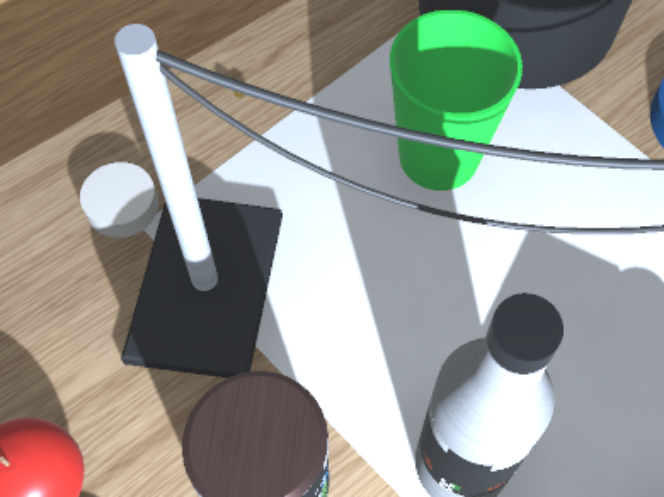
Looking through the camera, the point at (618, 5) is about 657mm away.
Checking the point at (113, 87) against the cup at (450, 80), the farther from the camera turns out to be the point at (113, 87).
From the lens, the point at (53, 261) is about 661mm away.
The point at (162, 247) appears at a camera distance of 647mm.
